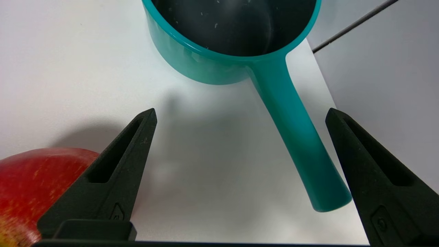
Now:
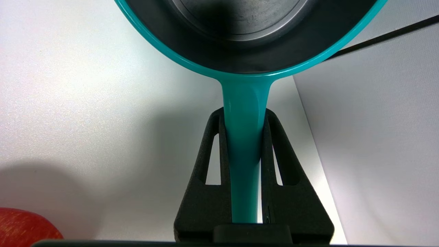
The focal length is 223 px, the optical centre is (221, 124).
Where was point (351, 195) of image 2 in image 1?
hidden
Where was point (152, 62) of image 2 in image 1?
hidden
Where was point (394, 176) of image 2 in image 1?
[422, 140]
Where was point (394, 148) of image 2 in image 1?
[417, 109]
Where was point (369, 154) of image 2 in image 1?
[395, 121]
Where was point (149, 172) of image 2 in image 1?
[189, 138]
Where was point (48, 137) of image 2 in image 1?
[115, 106]
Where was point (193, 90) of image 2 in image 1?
hidden
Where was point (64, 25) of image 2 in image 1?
[127, 23]
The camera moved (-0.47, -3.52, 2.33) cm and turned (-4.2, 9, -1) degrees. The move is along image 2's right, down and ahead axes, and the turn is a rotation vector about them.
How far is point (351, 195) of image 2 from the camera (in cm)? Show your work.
Match in image 1: hidden, so can't triangulate
Depth by eye ≈ 19.3 cm
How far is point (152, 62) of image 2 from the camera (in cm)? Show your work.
Match in image 1: hidden, so can't triangulate
Depth by eye ≈ 15.3 cm
